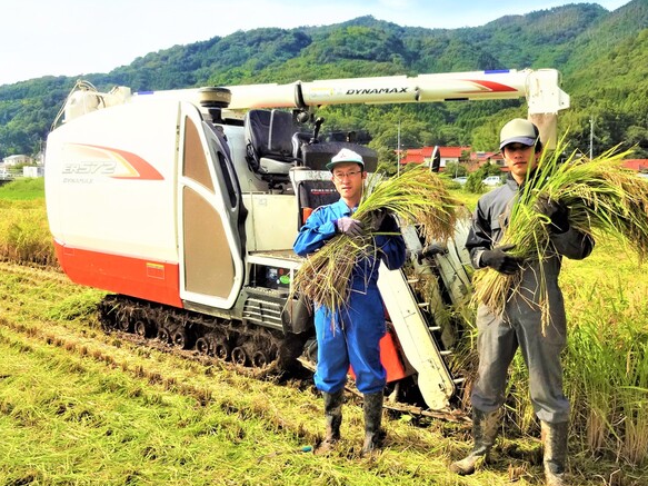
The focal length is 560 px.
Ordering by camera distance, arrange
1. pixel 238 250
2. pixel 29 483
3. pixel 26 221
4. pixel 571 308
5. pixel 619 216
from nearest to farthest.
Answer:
pixel 619 216 < pixel 29 483 < pixel 571 308 < pixel 238 250 < pixel 26 221

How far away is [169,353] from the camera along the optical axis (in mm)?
5770

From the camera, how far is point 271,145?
5.52m

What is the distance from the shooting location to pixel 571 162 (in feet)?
9.79

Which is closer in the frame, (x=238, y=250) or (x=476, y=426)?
(x=476, y=426)

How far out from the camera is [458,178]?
15.5ft

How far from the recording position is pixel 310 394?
4.66 meters

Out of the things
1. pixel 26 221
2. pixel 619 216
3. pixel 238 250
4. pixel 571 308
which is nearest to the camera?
pixel 619 216

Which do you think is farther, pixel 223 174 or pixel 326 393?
pixel 223 174

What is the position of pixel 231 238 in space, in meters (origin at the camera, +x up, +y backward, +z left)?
(0.04, -4.94, 0.81)

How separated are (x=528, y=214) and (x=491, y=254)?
29 centimetres

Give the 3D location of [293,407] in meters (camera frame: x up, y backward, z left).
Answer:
(-1.27, -4.37, 0.23)

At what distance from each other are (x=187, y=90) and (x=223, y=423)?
3664mm

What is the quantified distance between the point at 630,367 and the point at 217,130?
394 cm

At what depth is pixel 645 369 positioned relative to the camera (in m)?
3.44

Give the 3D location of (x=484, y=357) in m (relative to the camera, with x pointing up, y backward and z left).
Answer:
(-0.66, -3.24, -0.93)

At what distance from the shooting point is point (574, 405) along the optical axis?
12.0 feet

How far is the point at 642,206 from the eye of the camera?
2923 millimetres

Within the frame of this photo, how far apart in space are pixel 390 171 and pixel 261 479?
2098 millimetres

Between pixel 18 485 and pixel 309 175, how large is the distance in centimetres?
309

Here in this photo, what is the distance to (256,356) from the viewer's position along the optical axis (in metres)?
5.20

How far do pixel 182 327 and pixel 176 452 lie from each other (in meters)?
2.21

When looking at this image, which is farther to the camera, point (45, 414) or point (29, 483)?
point (45, 414)
